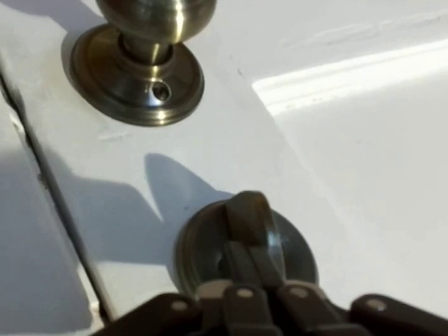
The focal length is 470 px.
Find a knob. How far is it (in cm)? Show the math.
Position in the image: (136, 74)
Opposite edges: (77, 41), (195, 58)
Apparent size = √((195 − 77)² + (58 − 41)²) = 119 px
True size ≈ 6.1 cm
Distance from the camera = focal length × true size ÷ apparent size = 470 × 6.1 ÷ 119 = 24.1 cm
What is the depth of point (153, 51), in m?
0.214
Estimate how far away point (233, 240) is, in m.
0.178
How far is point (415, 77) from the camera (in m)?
0.328
